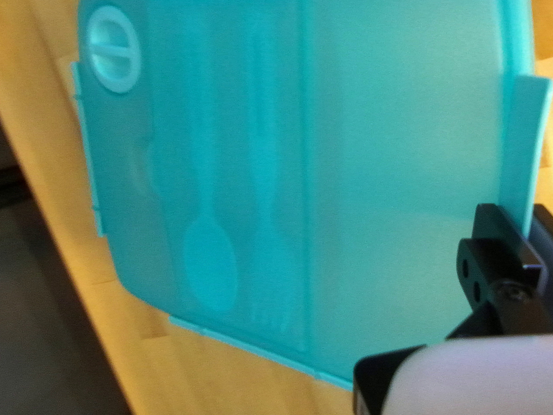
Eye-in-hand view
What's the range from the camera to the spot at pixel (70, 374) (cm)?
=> 56.9 centimeters
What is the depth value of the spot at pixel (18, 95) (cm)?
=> 37.5 centimeters
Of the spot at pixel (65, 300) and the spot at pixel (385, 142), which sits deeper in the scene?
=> the spot at pixel (65, 300)
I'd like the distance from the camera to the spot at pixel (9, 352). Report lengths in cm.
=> 52.4 centimeters
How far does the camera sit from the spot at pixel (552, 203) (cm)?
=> 26.1 centimeters
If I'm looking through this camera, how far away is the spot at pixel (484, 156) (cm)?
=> 15.1 centimeters
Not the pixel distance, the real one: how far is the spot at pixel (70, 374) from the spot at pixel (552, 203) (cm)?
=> 54.5 centimeters
